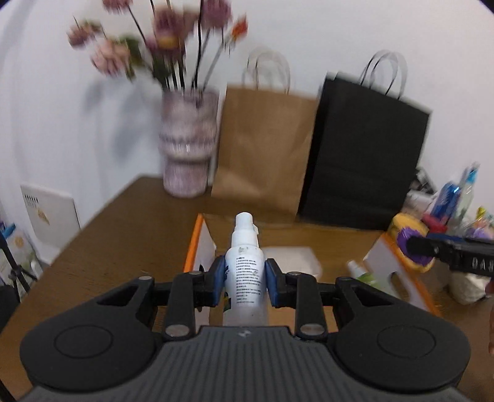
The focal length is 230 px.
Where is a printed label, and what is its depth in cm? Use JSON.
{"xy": [246, 272], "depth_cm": 13.2}
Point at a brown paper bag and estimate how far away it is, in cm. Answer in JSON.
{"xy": [262, 148], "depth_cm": 49.7}
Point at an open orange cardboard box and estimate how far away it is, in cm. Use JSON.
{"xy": [192, 244], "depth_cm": 28.1}
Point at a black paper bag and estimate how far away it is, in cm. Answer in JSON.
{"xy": [364, 154], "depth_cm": 43.7}
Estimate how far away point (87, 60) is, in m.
0.46
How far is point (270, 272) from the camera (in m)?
0.13
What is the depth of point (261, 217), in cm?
49.9
